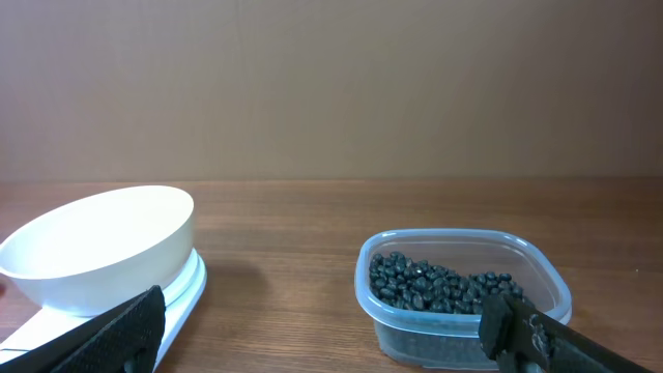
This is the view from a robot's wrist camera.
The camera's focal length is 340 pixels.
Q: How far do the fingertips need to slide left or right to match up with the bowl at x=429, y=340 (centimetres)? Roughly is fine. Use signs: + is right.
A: 7
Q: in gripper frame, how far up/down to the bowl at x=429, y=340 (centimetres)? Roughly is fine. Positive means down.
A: 13
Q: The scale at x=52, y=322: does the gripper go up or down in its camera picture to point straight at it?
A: down
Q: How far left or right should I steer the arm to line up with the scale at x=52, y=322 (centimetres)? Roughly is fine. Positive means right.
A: -26
